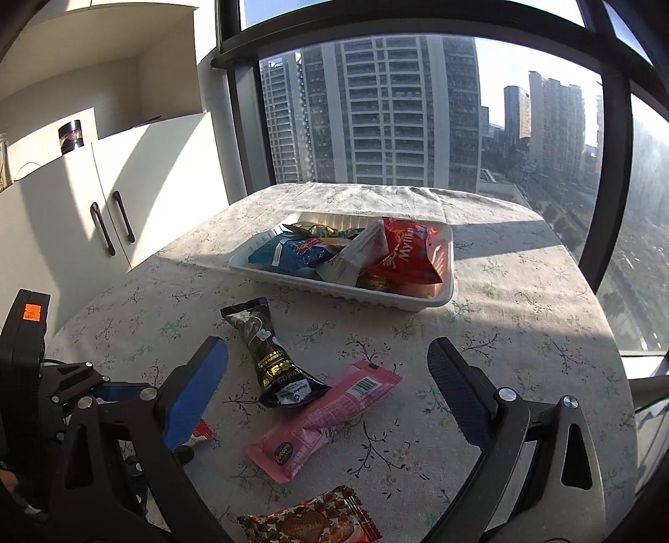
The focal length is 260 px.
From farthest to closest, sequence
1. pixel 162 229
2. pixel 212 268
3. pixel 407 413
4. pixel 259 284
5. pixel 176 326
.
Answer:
pixel 162 229 > pixel 212 268 > pixel 259 284 > pixel 176 326 > pixel 407 413

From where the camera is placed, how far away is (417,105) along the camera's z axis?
1.818 ft

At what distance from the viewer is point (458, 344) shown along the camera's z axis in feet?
0.70

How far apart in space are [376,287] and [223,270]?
23.3 centimetres

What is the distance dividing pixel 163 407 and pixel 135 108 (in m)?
1.15

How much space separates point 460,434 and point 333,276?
0.677ft

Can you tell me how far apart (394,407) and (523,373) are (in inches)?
4.91

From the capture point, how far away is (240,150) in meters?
0.73

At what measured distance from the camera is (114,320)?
0.29 m

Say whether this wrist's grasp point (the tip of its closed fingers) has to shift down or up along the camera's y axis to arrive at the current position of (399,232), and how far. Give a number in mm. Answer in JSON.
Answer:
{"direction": "up", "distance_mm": 78}

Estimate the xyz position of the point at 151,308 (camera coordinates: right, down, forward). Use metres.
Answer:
(-0.248, 0.057, 0.305)

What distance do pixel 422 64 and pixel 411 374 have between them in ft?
2.31

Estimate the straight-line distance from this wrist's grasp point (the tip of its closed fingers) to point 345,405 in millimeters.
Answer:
64

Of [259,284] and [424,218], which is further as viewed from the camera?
[424,218]

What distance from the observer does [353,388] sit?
0.17 meters

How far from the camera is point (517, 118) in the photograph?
1.457ft

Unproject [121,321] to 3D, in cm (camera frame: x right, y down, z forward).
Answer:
(-29.8, 7.8, 28.3)

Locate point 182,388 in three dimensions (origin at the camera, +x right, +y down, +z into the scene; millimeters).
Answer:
(-46, 38, 67)

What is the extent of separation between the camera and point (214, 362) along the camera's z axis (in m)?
0.09

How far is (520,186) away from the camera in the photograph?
1.746 ft

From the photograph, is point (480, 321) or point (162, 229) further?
point (162, 229)

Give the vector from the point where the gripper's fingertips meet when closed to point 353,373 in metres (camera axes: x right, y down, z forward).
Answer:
(0.021, 0.046, 0.062)

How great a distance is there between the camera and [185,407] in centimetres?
6.5

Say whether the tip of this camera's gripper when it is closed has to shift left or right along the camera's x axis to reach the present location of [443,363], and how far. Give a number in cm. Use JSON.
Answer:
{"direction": "right", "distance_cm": 4.4}

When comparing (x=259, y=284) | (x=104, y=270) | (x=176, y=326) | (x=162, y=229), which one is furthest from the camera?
(x=162, y=229)

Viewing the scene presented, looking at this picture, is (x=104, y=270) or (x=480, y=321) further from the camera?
(x=104, y=270)

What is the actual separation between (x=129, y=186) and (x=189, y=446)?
0.58 meters
